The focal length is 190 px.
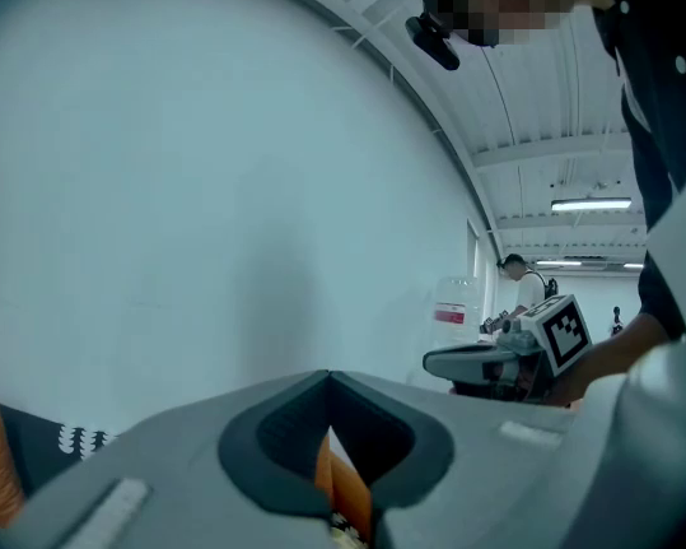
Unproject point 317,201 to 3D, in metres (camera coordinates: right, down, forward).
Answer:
(-0.086, -0.253, 0.642)

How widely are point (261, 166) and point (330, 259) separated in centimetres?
37.8

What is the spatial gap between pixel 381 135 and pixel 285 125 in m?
0.61

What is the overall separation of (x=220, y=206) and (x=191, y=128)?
0.825ft

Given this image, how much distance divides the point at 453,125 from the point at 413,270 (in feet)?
5.05

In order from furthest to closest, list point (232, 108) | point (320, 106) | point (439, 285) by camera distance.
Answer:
point (439, 285) → point (320, 106) → point (232, 108)

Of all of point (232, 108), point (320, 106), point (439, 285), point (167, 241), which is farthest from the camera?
point (439, 285)

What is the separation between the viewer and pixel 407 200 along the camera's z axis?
3.522 feet

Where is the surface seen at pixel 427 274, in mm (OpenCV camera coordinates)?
(550, 0, 1218)

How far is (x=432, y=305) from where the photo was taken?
1286mm

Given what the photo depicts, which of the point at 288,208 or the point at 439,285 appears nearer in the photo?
the point at 288,208

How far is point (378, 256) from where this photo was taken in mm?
868

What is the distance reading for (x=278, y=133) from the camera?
21.02 inches

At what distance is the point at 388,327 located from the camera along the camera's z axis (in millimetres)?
920

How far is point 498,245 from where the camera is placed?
3677 millimetres

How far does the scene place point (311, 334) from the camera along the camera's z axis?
61.7 cm

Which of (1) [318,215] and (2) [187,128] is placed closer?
(2) [187,128]

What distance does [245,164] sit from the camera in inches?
18.48

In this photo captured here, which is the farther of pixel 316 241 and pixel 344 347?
pixel 344 347

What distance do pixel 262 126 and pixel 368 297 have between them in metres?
0.75

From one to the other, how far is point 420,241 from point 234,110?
3.718 ft

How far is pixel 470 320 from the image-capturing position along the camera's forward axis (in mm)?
885

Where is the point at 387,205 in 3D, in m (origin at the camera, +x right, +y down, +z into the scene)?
(0.225, -0.343, 0.926)
